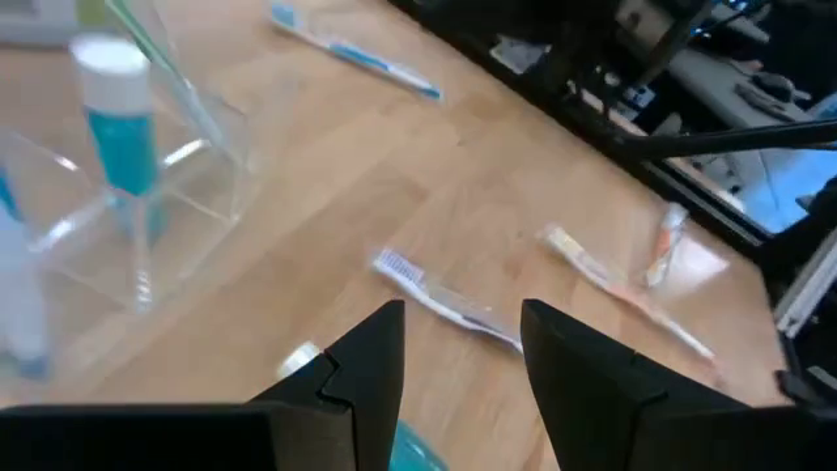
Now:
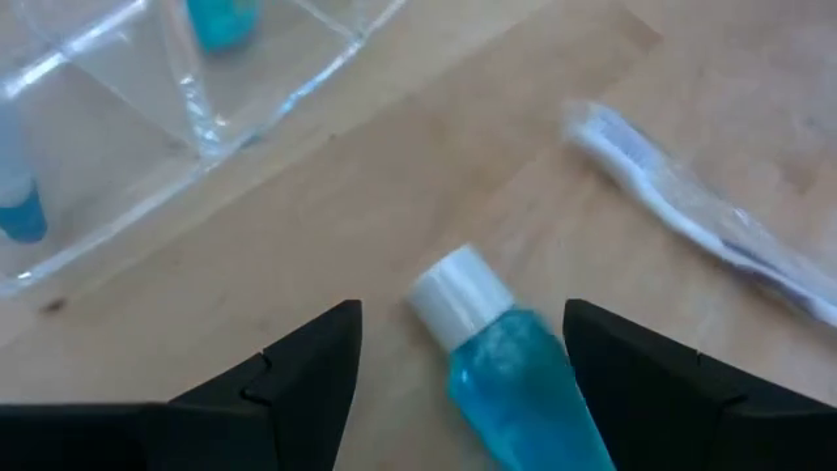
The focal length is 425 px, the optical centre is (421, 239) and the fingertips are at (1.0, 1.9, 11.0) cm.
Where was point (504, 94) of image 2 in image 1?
[328, 244]
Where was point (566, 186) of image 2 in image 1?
[371, 297]
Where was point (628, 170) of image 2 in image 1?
[405, 284]
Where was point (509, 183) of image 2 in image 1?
[336, 299]
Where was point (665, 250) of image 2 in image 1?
[434, 327]
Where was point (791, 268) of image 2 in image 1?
[502, 327]
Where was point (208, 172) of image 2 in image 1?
[140, 321]
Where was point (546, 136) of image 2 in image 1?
[355, 268]
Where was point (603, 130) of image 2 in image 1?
[387, 262]
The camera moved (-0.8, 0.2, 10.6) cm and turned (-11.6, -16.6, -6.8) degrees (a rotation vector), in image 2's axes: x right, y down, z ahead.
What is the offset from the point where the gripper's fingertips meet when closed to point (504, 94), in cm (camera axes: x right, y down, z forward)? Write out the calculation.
Same point in image 1: (328, 244)
Lens distortion: small
Corrected for the turn = (328, 244) rotated by (11.6, 16.6, 6.8) degrees = (457, 154)
Parallax in y = 154 - 94 = 60 px
Pixels from centre = 154 - 239 = -85 px
Depth = (focal length * move down - pixels from centre * move ahead) / parallax = (425 * 0.2 - (-85) * 10.6) / 60 = (85 - (-901)) / 60 = 986 / 60 = 16.4 cm
Right of the camera = (x - centre x) * depth / focal length = (504 - 421) * 16.4 / 425 = 3.2 cm
Down from the camera = (y - centre y) * depth / focal length = (94 - 239) * 16.4 / 425 = -5.6 cm
From the fingertips = (right, down, depth) - fingertips = (3.2, -5.6, 16.4) - (1.0, 1.9, 11.0) = (2.2, -7.5, 5.4) cm
Would the fingertips close on that exact spot? no
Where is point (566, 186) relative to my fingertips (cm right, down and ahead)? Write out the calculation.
Same point in image 1: (371, 297)
Lens distortion: small
Corrected for the turn = (371, 297) rotated by (11.6, 16.6, 6.8) degrees = (494, 211)
Parallax in x = 494 - 566 = -72 px
Pixels from centre = 494 - 421 = 73 px
Depth = (focal length * move right - pixels from centre * move ahead) / parallax = (425 * (-0.8) - 73 * 10.6) / (-72) = (-340 - 773.8) / (-72) = -1113.8 / (-72) = 15.5 cm
Right of the camera = (x - centre x) * depth / focal length = (566 - 421) * 15.5 / 425 = 5.3 cm
Down from the camera = (y - centre y) * depth / focal length = (186 - 239) * 15.5 / 425 = -1.9 cm
From the fingertips = (right, down, depth) - fingertips = (5.3, -1.9, 15.5) - (1.0, 1.9, 11.0) = (4.3, -3.8, 4.5) cm
Would the fingertips close on that exact spot? no
